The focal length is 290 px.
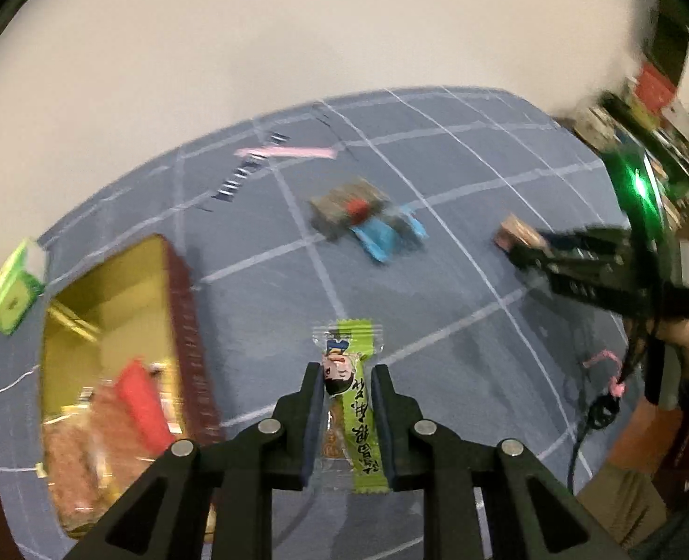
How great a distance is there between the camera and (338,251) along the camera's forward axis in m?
0.249

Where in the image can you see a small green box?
(12,290)

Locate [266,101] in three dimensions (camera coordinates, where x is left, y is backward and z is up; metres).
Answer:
(0.127, -0.393, 0.293)

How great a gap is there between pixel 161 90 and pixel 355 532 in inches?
21.90

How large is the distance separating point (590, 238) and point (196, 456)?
11.99 inches

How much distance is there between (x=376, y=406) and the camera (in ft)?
0.318

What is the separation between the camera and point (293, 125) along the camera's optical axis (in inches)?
14.79

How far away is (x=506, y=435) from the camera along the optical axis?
0.158 m

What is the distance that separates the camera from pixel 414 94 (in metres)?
0.436

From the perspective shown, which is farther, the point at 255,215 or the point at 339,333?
the point at 255,215

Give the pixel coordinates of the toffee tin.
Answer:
(183,346)

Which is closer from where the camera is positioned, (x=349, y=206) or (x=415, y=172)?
(x=349, y=206)

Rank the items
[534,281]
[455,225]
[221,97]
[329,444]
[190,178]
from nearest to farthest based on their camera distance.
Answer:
[329,444] < [534,281] < [455,225] < [190,178] < [221,97]

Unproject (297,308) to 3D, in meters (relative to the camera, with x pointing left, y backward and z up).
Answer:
(0.037, -0.221, -0.022)

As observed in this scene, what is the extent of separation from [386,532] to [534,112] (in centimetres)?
72.2

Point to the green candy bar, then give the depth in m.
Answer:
(356,421), 0.105 m

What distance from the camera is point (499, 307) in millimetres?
213

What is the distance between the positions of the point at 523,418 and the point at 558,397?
0.129ft

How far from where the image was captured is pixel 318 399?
0.312 feet

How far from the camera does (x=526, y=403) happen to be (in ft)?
0.552
